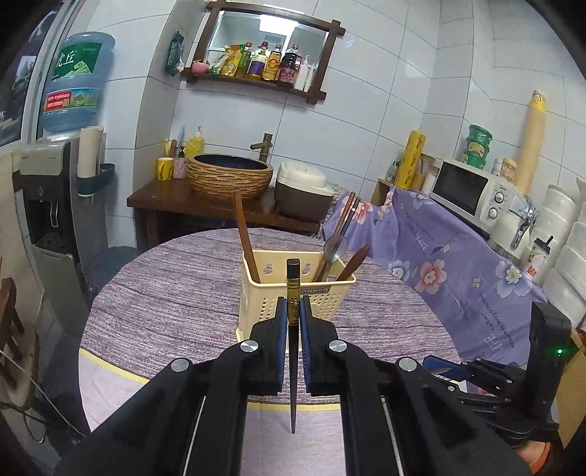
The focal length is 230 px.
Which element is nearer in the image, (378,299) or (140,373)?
(140,373)

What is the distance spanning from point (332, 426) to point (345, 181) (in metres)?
1.288

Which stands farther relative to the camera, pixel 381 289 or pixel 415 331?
pixel 381 289

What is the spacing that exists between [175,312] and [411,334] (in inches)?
18.99

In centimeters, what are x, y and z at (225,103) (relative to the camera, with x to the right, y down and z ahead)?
(-35.9, -74.9, 96.8)

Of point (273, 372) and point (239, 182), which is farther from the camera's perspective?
point (239, 182)

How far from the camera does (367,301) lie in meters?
0.507

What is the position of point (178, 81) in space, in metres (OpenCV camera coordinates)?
(-0.593, -0.846, 0.814)

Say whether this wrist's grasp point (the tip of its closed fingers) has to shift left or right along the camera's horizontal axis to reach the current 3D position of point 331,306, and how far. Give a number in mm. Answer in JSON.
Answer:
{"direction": "right", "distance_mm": 52}

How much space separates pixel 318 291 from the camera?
0.273 metres

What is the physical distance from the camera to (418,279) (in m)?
0.865

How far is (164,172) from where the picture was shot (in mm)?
923

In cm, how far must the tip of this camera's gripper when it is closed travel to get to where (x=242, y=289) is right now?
17.5

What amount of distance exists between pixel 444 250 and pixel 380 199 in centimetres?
63.5

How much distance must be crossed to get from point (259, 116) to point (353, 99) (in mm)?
549

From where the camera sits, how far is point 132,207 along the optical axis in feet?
2.305

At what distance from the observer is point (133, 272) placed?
381 millimetres

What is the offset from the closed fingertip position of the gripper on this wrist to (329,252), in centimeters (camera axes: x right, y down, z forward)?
(5.3, -2.6, 19.2)

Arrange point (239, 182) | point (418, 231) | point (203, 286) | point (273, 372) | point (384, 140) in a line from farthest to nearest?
1. point (384, 140)
2. point (418, 231)
3. point (239, 182)
4. point (203, 286)
5. point (273, 372)

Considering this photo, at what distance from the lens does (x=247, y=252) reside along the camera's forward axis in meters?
0.273

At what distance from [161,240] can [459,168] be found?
1.417 m

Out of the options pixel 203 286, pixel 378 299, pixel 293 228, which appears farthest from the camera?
pixel 293 228

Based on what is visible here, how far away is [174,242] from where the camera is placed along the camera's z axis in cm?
51.8

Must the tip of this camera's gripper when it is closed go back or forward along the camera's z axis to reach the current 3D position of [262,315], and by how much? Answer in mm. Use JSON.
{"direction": "forward", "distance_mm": 136}

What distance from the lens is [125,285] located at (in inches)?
13.34

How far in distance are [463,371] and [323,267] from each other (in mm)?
241

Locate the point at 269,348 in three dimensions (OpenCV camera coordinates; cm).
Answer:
(-0.9, 3.9, 7.9)
